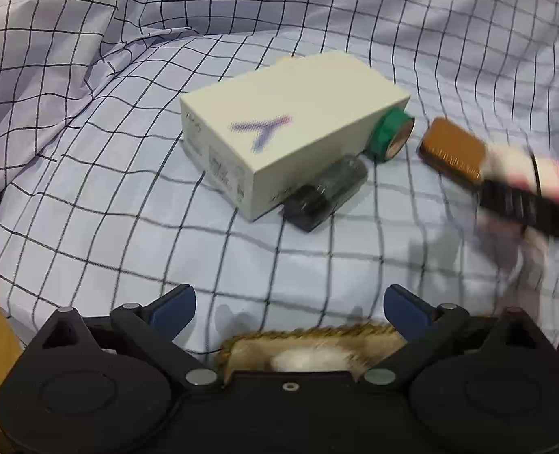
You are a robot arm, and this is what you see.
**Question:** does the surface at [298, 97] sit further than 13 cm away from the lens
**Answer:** yep

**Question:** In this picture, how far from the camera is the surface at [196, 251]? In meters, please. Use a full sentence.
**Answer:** Measured from the camera, the surface at [196, 251] is 0.190 m away.

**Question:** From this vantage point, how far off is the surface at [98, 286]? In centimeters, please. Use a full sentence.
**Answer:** In this image, the depth of the surface at [98, 286] is roughly 17.7 cm.

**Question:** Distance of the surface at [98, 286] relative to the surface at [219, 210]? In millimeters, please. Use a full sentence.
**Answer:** A straight line from the surface at [219, 210] to the surface at [98, 286] would be 102 mm long.

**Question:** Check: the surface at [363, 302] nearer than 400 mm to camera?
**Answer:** yep

